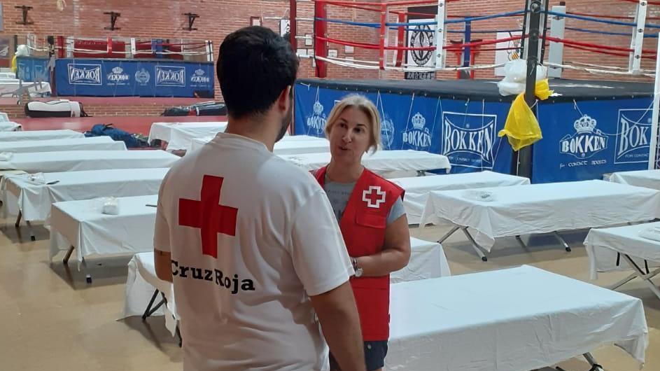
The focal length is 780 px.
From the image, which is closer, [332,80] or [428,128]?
[428,128]

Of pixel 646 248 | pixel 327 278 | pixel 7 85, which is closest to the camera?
pixel 327 278

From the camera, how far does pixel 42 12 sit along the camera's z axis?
15514 mm

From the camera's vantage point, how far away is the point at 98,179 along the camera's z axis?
6738 mm

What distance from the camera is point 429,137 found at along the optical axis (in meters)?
8.62

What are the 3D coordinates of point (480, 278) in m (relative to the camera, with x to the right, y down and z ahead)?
(0.74, 0.46, 3.81)

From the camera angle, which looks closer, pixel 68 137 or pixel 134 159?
pixel 134 159

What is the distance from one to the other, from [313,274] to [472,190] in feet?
16.0

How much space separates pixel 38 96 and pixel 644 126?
11.8 m

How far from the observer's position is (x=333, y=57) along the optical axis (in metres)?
17.7

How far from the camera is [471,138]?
8.06 m

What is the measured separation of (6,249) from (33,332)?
2124 millimetres

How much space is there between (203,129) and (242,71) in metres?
9.94

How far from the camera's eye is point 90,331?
4.42 m

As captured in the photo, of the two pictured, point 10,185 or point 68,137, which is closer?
point 10,185

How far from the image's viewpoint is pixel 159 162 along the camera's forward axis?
8.29 metres

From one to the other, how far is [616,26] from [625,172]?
6.69m

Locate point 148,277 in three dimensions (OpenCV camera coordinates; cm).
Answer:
(-98, 49, 421)

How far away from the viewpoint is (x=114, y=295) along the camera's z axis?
16.7 feet

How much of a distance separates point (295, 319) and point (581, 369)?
279 centimetres

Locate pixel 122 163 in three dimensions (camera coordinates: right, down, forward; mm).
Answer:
(-2143, -227, 8109)

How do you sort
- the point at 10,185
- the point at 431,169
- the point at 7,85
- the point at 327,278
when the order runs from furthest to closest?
the point at 7,85, the point at 431,169, the point at 10,185, the point at 327,278

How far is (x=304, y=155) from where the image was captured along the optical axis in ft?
26.7
